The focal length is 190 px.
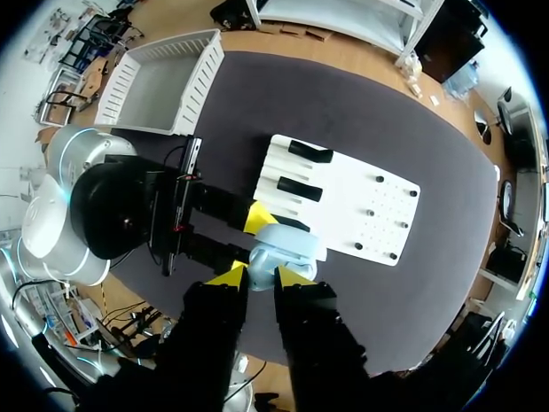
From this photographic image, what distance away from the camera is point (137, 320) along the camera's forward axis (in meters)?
0.773

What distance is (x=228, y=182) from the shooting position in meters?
0.327

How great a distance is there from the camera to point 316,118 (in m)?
0.301

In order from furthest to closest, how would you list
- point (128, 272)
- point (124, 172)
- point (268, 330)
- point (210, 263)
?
point (128, 272) → point (268, 330) → point (210, 263) → point (124, 172)

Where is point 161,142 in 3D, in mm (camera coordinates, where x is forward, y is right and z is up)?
(338, -244, 138)

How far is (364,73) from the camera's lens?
0.931 m

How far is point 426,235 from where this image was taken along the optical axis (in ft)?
0.944

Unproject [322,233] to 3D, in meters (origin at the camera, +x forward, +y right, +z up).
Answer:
(0.308, 0.081, -0.046)

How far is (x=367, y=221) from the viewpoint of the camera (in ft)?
0.972

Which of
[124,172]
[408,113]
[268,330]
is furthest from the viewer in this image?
[268,330]

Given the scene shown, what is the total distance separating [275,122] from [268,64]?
5.57 inches

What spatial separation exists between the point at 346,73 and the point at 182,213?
1.244 ft

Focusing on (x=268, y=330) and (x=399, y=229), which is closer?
(x=399, y=229)

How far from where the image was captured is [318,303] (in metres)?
0.073

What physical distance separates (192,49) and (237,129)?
0.262 m

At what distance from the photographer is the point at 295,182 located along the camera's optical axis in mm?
284

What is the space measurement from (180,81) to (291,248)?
45.1 centimetres

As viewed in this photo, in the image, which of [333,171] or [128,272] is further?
[128,272]

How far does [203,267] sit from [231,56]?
0.461m

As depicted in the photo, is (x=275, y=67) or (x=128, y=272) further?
(x=128, y=272)

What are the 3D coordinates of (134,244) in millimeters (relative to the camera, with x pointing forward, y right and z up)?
(119, -113, -32)

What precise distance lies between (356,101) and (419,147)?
158mm

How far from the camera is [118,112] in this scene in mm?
348
